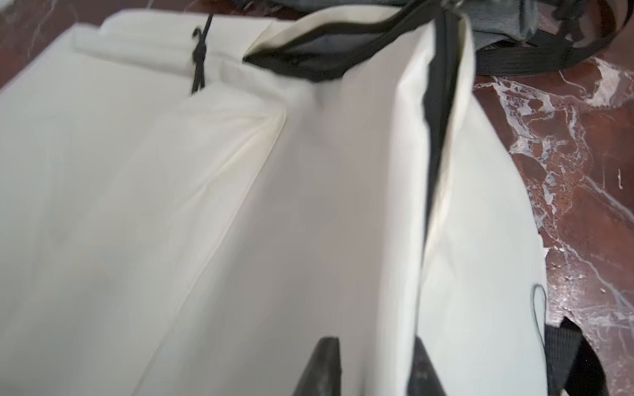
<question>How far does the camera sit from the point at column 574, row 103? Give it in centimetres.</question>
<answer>28 centimetres</answer>
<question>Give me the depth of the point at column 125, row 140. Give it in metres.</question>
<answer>0.27 metres</answer>
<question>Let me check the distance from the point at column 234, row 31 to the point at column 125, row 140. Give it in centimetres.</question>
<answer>11 centimetres</answer>
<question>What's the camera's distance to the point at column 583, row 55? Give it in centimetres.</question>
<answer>30 centimetres</answer>
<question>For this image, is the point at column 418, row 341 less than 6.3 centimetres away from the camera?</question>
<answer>no</answer>
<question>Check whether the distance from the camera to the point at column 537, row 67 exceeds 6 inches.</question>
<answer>yes</answer>
